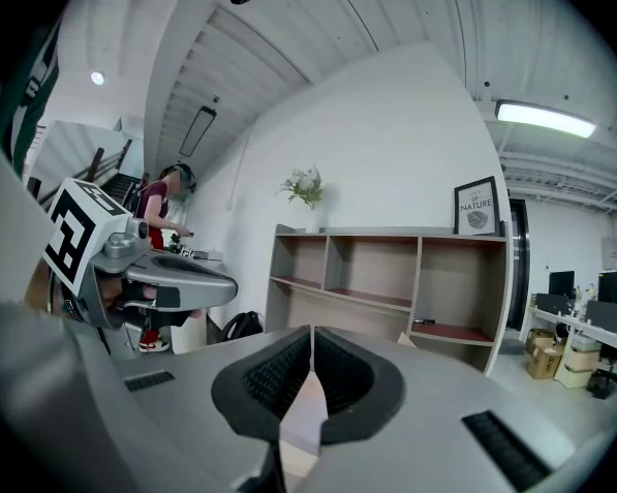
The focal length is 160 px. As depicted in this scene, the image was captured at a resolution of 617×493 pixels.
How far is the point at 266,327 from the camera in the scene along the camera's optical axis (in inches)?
31.09

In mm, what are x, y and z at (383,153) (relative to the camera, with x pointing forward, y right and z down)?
(671, 376, -468)

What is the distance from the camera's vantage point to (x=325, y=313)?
732 mm

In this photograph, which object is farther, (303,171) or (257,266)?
(257,266)

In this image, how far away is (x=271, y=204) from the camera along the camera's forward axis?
3.798 feet

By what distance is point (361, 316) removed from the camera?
0.624m

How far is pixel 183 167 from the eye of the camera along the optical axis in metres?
1.071

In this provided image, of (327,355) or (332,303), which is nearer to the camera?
(327,355)

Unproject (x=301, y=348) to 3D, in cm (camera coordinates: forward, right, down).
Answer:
(8.5, -0.5, 6.2)

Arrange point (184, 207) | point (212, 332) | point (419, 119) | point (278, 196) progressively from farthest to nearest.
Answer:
point (184, 207), point (212, 332), point (278, 196), point (419, 119)

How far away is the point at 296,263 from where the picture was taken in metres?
0.905

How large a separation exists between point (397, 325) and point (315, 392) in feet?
1.309

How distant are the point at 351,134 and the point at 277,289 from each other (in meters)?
1.012

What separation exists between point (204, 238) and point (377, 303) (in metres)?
2.466

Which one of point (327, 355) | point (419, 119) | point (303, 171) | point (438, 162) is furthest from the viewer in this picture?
point (303, 171)

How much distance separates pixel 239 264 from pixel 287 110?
1.640 metres

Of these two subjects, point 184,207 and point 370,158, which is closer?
point 370,158

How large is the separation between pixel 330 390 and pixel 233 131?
3154 millimetres

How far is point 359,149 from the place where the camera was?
2.499 ft

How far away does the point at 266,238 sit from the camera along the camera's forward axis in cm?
113.1

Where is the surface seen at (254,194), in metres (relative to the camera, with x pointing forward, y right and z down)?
(1.351, -0.491, -0.473)

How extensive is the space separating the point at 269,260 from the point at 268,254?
0.046 meters

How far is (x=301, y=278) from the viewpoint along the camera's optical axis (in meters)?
0.863
